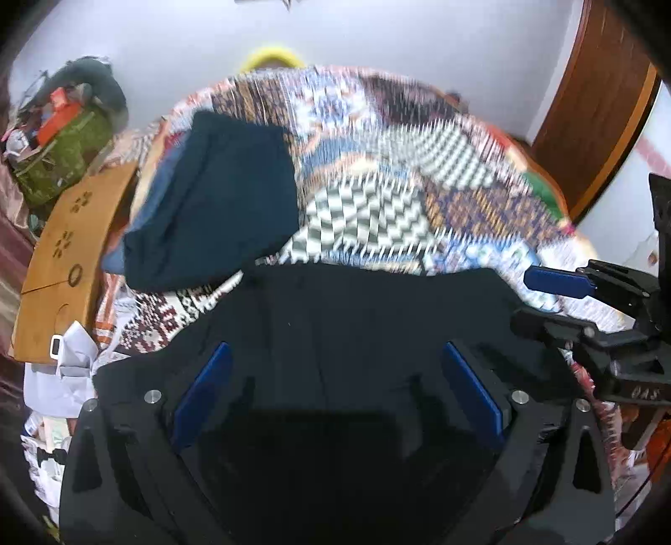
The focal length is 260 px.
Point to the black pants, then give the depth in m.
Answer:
[356,309], 0.182 m

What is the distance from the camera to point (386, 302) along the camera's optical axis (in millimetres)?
186

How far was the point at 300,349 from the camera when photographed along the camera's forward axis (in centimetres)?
16.5

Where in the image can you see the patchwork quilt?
(419, 201)

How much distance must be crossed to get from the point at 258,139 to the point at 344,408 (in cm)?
42.8

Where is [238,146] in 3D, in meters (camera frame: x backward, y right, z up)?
(-0.375, -0.163, 0.207)

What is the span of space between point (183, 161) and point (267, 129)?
163 mm

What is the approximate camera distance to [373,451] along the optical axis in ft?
0.397

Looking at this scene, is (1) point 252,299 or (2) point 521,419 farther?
(1) point 252,299

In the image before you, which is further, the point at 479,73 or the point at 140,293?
the point at 479,73

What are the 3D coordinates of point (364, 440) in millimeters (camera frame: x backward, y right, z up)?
(-126, 16, -99)

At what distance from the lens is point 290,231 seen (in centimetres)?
28.4

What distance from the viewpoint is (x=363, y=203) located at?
0.283 metres

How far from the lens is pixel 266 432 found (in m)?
0.133

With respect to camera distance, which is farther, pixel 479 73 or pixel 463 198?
pixel 479 73

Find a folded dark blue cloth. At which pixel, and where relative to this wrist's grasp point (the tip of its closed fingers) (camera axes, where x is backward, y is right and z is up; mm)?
(219, 201), offset (-195, -164, 131)

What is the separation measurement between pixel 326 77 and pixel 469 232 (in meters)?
0.543

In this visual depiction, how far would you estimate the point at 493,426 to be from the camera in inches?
2.33

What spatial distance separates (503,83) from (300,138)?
1821mm

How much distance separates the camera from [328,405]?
0.140m
